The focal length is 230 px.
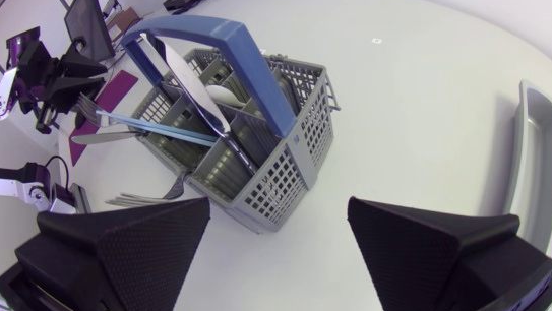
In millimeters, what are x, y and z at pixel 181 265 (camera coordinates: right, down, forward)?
(-35, 41, 74)

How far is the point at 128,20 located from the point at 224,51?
2389 mm

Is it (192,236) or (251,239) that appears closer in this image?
(192,236)

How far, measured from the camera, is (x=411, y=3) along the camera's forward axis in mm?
406

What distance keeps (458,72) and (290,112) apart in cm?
33.8

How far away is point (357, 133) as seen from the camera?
0.289 metres

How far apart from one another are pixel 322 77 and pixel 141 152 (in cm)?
38.4

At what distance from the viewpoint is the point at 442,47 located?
12.40 inches

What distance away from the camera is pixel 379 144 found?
27.2 cm

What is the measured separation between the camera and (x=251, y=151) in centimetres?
23.6

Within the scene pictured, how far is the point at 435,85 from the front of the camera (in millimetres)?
284

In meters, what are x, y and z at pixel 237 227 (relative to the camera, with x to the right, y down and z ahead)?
(-0.048, 0.090, 0.277)

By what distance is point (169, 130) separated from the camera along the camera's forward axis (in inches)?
9.75

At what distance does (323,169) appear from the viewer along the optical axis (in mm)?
280

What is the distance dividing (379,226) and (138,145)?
479 millimetres

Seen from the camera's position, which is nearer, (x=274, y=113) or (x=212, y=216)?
(x=274, y=113)

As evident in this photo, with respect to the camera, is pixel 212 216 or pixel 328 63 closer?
pixel 212 216
